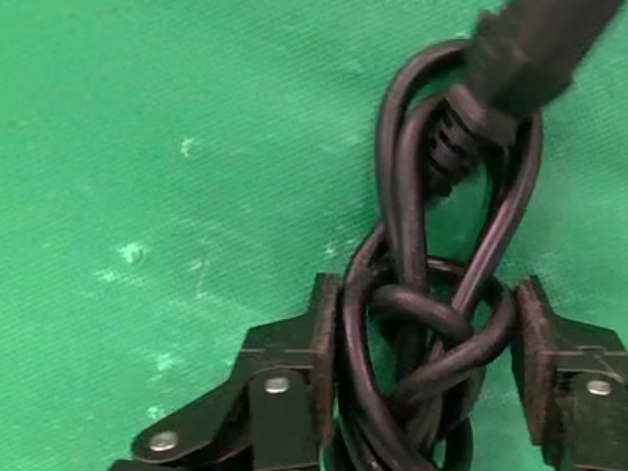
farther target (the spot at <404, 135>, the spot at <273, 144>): the spot at <273, 144>
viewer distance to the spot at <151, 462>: 106 millimeters
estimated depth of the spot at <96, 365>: 186 millimeters
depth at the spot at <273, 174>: 179 millimeters
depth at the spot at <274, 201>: 180 millimeters
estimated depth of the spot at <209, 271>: 182 millimeters
